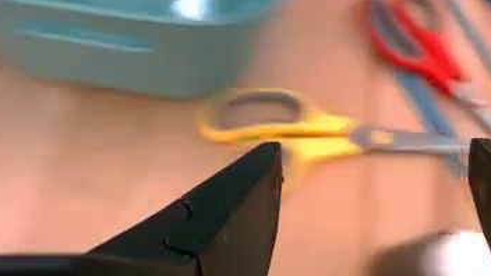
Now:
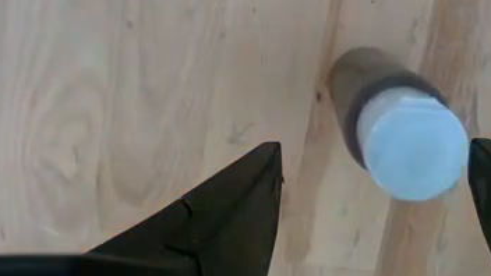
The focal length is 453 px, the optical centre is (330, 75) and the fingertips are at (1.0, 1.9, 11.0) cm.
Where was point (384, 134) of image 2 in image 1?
[445, 264]
